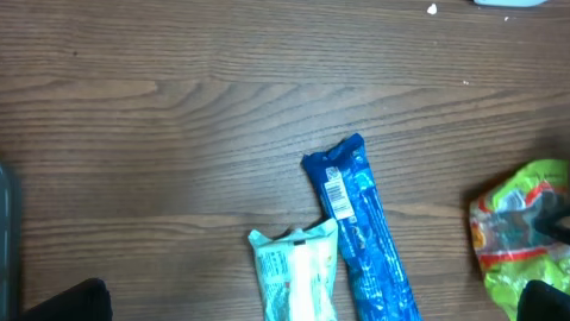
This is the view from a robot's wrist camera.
By my estimate, the surface at (x=47, y=63) is 13.8 inches from the camera.
Looking through the camera, the surface at (x=290, y=117) is about 14.8 inches away.
The distance between the lens and the surface at (x=2, y=61) is 13.6 inches.
By my estimate, the surface at (x=307, y=170) is 14.5 inches from the camera.
The surface at (x=2, y=61) and the surface at (x=217, y=146) sit about 7.7 inches from each other.
The distance between the lens and the surface at (x=200, y=211) is 14.1 inches.
